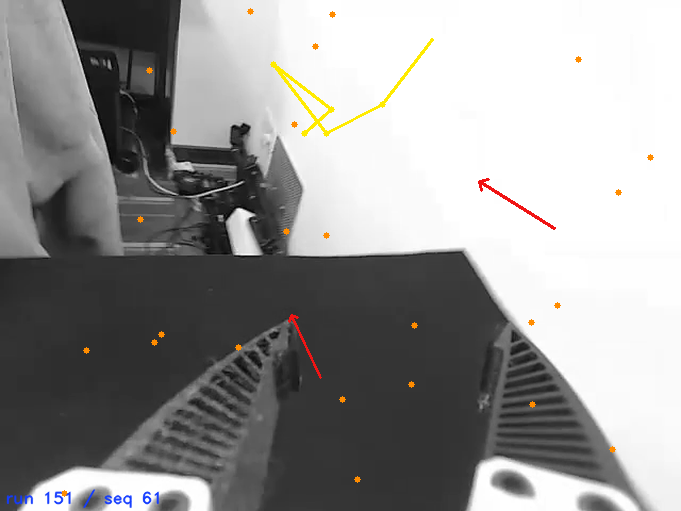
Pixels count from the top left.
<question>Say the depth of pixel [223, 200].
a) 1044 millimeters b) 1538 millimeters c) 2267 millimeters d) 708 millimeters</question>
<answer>b) 1538 millimeters</answer>
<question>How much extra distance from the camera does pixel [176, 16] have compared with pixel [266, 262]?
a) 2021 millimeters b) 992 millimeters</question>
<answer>b) 992 millimeters</answer>
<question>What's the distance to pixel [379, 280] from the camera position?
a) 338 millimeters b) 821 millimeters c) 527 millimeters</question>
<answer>c) 527 millimeters</answer>
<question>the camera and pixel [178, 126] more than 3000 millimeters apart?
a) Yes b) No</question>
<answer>b) No</answer>
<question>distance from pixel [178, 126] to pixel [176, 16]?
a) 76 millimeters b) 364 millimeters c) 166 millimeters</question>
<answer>b) 364 millimeters</answer>
